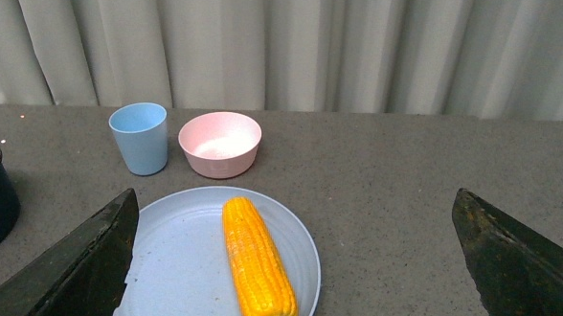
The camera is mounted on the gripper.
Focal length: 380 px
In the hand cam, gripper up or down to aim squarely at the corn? down
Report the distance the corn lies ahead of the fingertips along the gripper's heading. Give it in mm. approximately 160 millimeters
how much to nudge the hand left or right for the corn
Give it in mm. 7 millimeters to the left
